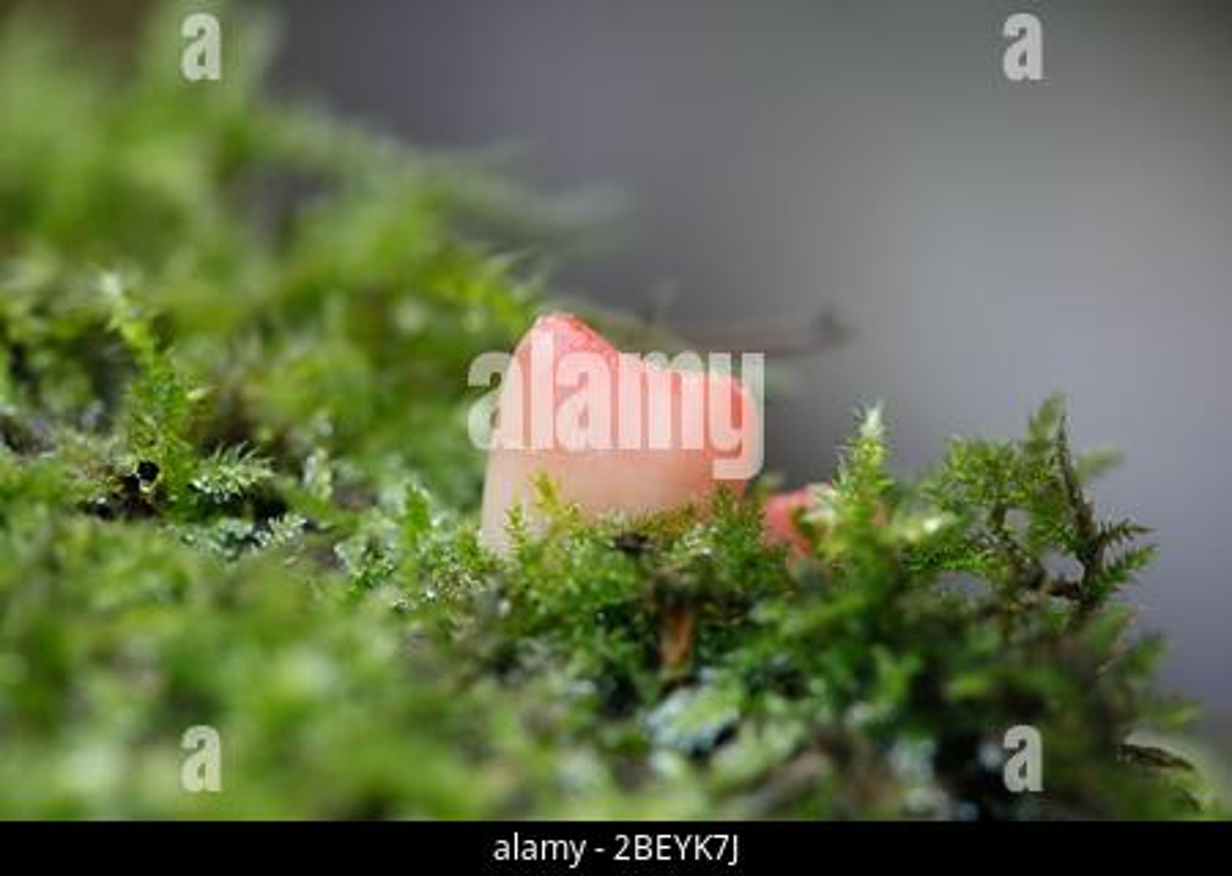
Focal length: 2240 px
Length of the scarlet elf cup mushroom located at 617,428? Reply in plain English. About 2.0 centimetres, I think.
